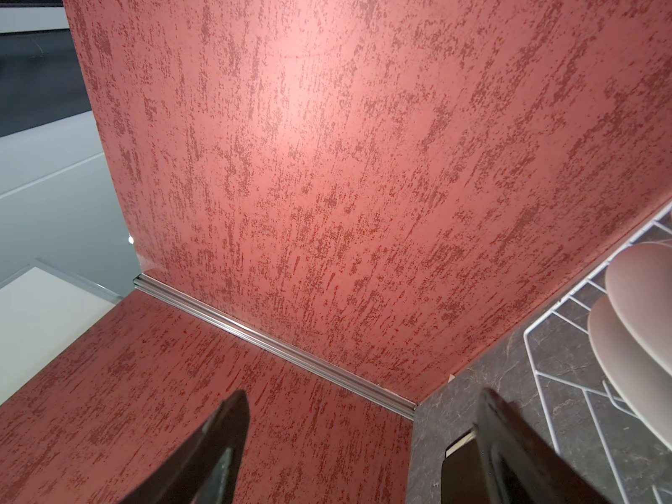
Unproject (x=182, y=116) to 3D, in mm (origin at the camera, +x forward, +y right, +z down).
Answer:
(527, -274, -229)

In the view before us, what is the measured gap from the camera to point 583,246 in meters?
0.433

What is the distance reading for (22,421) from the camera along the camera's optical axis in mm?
680

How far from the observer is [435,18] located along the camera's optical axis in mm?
330

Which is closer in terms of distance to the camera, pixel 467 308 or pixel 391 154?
pixel 391 154

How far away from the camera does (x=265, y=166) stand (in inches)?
20.99

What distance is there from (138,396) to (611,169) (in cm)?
105.6

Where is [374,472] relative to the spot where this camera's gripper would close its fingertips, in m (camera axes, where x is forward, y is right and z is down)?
(0.680, 0.101, 0.510)

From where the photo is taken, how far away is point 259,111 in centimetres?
47.3

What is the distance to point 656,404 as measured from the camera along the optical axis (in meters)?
0.157

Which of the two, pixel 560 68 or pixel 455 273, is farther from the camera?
pixel 455 273

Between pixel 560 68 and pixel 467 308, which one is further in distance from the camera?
pixel 467 308

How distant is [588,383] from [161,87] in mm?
783

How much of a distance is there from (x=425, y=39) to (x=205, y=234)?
0.599 metres

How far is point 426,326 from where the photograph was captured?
0.662 m

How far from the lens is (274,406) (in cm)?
81.9

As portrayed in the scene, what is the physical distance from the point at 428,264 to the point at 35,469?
888 millimetres

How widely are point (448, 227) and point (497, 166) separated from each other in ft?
0.403

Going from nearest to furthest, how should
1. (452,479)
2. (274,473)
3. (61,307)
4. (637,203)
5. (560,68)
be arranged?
(560,68), (637,203), (452,479), (274,473), (61,307)

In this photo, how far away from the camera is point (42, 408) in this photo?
27.59 inches

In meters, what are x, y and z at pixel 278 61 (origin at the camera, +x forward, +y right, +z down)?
(0.418, -0.083, -0.262)

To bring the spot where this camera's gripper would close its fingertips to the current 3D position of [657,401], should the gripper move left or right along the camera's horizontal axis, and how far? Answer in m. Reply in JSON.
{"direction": "right", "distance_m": 0.187}

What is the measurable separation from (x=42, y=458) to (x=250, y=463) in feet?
1.365

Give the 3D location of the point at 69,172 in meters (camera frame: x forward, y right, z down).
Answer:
(1.731, -1.509, -0.426)

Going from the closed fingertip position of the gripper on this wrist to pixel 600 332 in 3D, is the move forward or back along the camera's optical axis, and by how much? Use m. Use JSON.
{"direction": "forward", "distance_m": 0.103}

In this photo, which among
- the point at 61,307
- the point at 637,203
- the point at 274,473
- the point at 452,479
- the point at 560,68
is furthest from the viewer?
the point at 61,307

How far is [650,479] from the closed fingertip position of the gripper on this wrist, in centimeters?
38.6
